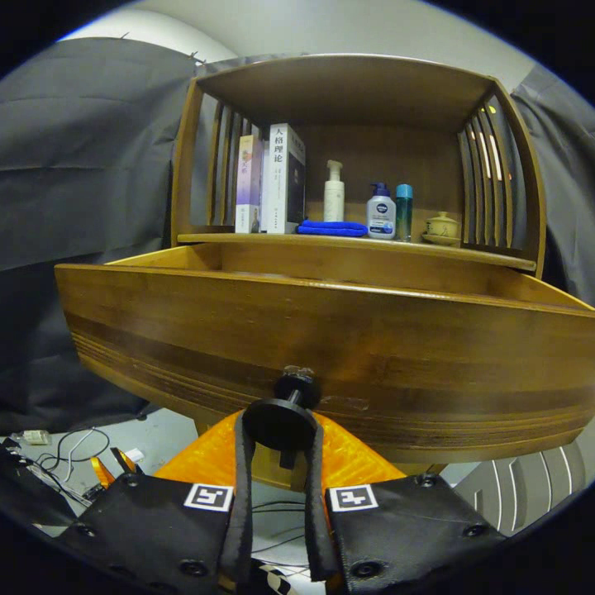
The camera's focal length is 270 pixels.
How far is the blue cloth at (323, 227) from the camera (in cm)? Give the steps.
Physical size ≈ 13.2 cm
Edges: (298, 226), (367, 229)
Apparent size = √((367 - 298)² + (229 - 226)²) = 69 px
Distance = focal length × physical size / apparent size = 270 × 13.2 / 69 = 51.7 cm
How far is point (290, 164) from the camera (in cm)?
45.9
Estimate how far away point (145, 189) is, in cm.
81.8
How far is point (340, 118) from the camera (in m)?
0.507
